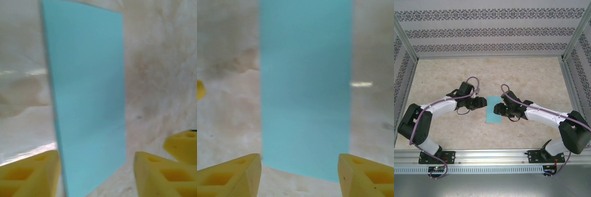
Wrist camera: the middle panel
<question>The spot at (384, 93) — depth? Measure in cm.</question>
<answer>Roughly 12 centimetres from the viewpoint.</answer>
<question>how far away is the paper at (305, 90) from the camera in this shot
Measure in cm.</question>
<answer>Its depth is about 16 centimetres.</answer>
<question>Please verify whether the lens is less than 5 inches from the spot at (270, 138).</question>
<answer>no</answer>
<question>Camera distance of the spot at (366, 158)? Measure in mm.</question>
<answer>133 millimetres, roughly.</answer>
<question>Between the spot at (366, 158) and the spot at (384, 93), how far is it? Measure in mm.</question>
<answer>I'd say 56 millimetres.</answer>
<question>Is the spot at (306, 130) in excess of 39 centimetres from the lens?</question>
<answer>no</answer>
